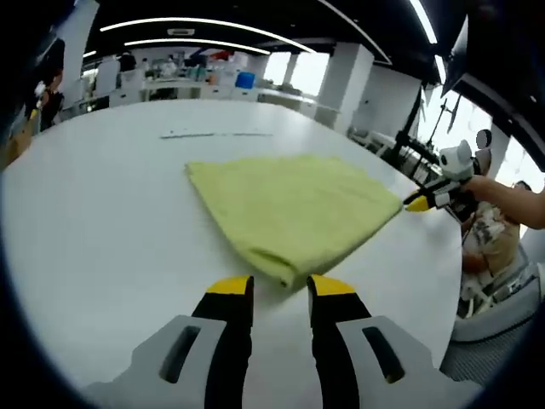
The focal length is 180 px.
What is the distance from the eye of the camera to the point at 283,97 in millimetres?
2418

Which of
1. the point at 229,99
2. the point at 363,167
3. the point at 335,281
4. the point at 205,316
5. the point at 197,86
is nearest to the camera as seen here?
the point at 205,316

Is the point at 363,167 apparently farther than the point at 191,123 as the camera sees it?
Yes

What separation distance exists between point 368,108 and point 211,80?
3804mm

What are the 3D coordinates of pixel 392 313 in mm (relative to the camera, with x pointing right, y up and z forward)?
(114, -114, 129)

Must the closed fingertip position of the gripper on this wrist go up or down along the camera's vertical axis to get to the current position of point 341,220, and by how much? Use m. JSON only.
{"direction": "up", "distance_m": 0.025}

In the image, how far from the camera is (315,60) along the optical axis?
4.015 m

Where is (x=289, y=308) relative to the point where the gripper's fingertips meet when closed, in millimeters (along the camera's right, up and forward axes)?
(10, -34, 1)

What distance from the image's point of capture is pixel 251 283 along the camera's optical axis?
100 millimetres

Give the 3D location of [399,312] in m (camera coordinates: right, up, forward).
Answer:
(0.125, -0.116, 0.131)

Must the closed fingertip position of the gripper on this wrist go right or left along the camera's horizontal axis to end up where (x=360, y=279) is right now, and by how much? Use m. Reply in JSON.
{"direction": "right", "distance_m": 0.086}

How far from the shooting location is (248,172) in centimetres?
27.5

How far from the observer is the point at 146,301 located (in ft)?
0.306

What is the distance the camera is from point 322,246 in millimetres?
186

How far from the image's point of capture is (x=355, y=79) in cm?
317.2

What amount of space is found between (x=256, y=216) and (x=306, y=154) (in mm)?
259

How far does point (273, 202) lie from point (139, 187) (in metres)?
0.185

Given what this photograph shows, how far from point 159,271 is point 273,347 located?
108 millimetres

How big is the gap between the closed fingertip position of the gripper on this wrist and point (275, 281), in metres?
0.026

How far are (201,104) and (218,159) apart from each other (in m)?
0.573

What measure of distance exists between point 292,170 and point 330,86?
14.256ft

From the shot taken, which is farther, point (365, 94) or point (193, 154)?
point (365, 94)

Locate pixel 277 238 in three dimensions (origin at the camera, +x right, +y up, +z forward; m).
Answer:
(-0.003, -0.037, 0.181)

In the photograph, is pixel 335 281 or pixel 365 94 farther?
pixel 365 94

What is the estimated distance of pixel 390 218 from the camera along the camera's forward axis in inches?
10.93

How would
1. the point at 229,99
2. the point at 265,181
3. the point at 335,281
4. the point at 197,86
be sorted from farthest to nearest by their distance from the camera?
the point at 229,99 > the point at 197,86 > the point at 265,181 > the point at 335,281

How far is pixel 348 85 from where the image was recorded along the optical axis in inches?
125.99
